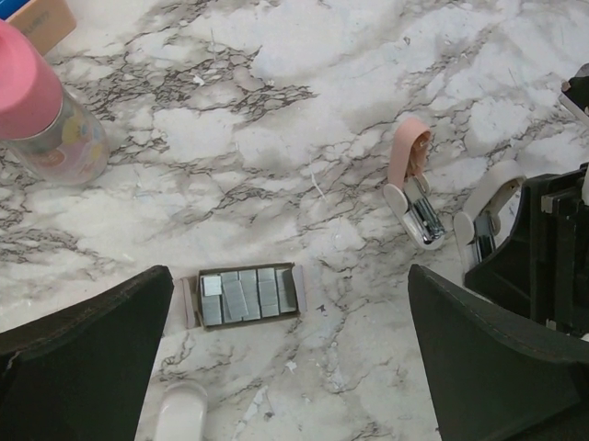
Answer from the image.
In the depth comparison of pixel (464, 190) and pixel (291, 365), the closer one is pixel (291, 365).
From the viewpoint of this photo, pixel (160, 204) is 11.2 inches away.
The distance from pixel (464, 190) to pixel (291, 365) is 8.1 inches.
